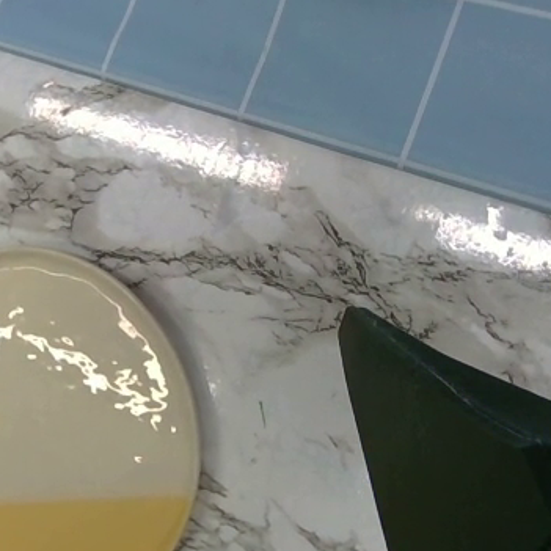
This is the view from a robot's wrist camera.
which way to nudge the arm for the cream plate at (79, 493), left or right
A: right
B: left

B

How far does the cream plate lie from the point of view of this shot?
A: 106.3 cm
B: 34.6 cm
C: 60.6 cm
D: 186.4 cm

B

